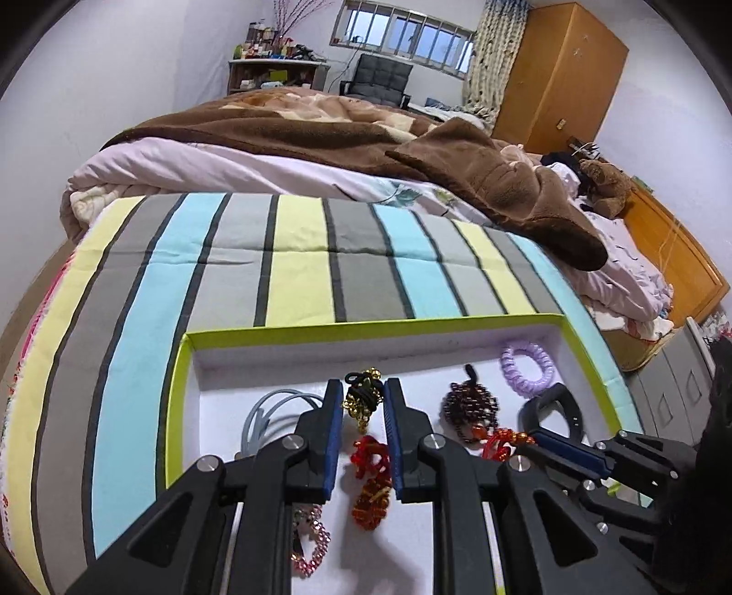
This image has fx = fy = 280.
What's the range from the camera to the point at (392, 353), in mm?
Around 162 mm.
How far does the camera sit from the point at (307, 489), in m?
Somewhere near 0.065 m.
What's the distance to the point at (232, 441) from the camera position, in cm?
It's 11.7 cm away.
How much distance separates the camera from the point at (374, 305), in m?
The point at (374, 305) sits about 0.199 m away.
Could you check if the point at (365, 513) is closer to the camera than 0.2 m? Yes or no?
Yes.
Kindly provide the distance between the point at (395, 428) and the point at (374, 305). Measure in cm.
Roughly 12.1 cm.
